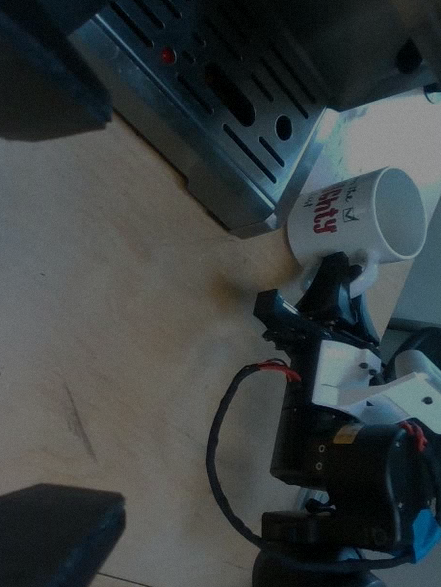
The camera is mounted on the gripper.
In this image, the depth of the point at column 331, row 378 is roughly 41.1 cm.
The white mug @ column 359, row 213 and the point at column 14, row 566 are 42.1 cm apart.
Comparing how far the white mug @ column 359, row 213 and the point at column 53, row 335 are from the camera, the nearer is the point at column 53, row 335.
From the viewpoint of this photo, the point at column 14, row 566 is 8.9 cm away.
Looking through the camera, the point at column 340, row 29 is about 42.4 cm away.
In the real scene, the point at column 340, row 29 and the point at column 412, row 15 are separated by 18.2 cm, point to point.
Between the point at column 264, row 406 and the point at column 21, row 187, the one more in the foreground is the point at column 21, row 187.
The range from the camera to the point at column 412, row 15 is 25.6 cm.
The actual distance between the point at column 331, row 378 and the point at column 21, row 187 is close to 24.7 cm.
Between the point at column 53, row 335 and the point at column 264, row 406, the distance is 23.3 cm.
